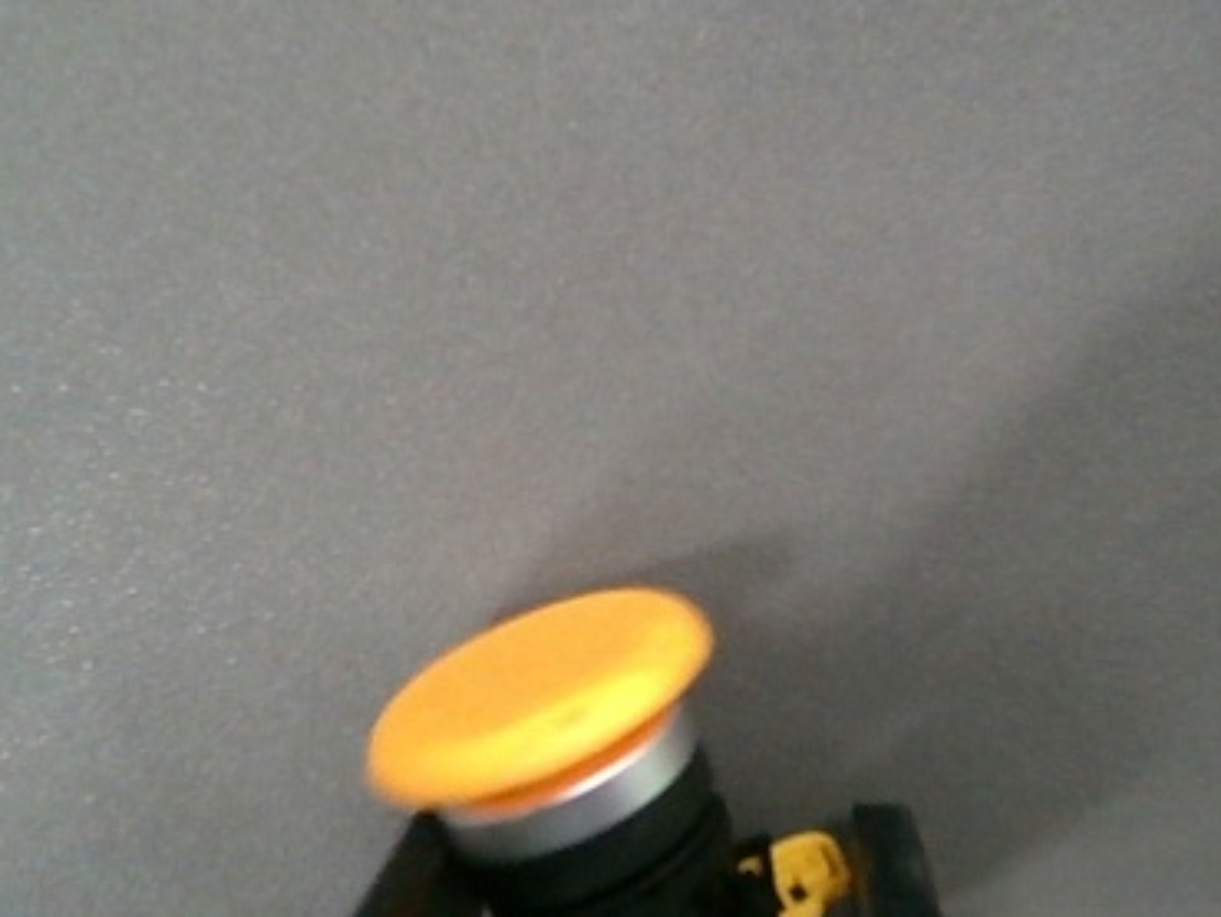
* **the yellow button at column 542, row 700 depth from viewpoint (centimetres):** 13.3
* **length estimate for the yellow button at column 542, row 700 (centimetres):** 4.1
